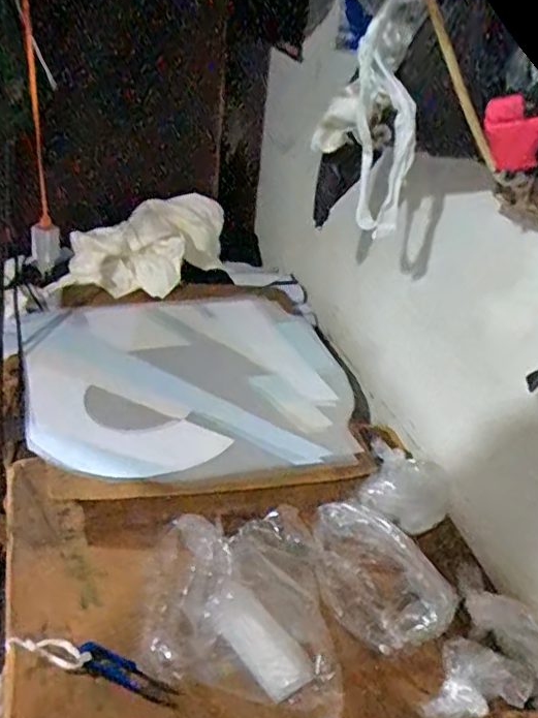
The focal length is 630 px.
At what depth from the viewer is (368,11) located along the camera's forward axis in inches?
28.38

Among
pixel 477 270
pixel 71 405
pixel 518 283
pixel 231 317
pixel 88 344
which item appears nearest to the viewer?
pixel 518 283

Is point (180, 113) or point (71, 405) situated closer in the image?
point (71, 405)

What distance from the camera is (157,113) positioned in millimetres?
1177

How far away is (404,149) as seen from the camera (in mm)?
690

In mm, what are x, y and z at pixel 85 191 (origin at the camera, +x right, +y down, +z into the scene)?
(-367, -334, 1253)

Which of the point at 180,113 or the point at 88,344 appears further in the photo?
the point at 180,113

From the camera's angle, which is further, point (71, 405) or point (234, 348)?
point (234, 348)

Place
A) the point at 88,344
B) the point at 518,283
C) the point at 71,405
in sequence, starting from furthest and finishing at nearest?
the point at 88,344
the point at 71,405
the point at 518,283

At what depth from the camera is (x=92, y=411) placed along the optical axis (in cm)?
94.2

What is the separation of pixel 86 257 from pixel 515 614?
100.6 centimetres

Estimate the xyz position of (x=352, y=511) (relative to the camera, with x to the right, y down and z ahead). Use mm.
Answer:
(104, 191, 780)

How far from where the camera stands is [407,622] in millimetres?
735

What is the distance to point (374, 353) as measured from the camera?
1.15m

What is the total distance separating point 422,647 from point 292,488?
0.26 metres

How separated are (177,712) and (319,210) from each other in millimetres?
668

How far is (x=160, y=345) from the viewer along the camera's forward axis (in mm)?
1109

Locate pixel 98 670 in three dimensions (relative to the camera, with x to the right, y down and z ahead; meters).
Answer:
(-0.183, 0.335, 0.662)

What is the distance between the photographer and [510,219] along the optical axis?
758 millimetres

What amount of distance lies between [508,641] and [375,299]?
0.59m

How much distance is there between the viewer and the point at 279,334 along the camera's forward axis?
3.846 ft

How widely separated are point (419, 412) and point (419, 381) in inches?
1.94

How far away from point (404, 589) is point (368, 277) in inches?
22.23
